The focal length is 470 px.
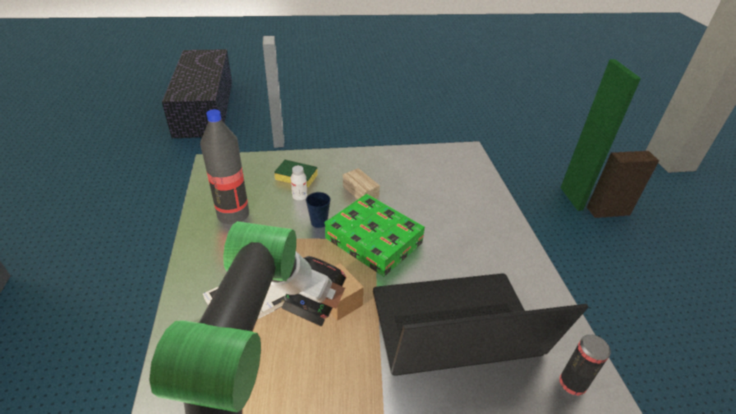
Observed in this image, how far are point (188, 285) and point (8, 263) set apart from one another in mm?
1640

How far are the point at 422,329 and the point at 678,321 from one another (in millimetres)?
1813

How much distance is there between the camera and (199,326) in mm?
405

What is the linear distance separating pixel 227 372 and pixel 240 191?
88.1 cm

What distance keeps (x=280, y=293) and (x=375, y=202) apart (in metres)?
0.360

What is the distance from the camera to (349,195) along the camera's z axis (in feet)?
4.491

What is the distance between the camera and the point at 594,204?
8.362 feet

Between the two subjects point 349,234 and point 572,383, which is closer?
point 572,383

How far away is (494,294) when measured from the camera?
1.085m

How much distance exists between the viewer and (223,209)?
4.004 ft

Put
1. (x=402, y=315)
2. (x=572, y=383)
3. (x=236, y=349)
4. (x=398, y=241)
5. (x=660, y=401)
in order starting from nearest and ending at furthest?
1. (x=236, y=349)
2. (x=572, y=383)
3. (x=402, y=315)
4. (x=398, y=241)
5. (x=660, y=401)

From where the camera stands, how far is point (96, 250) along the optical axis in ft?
7.329

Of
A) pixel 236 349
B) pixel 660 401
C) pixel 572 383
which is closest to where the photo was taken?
pixel 236 349

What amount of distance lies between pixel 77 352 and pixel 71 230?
0.773 metres

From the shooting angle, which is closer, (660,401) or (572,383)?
(572,383)

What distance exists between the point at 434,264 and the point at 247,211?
52.5cm

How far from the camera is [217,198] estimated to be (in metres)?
1.202

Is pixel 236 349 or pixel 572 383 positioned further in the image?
pixel 572 383

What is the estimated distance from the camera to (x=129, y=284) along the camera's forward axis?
2.085 m

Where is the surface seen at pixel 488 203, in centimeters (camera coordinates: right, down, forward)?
(35.2, -1.1, 136.3)

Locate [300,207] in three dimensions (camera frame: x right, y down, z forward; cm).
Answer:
(-19.2, 0.1, 131.8)

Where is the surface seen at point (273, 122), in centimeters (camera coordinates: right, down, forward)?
(-58.3, -51.7, 285.8)

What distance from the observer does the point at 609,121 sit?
7.465 ft
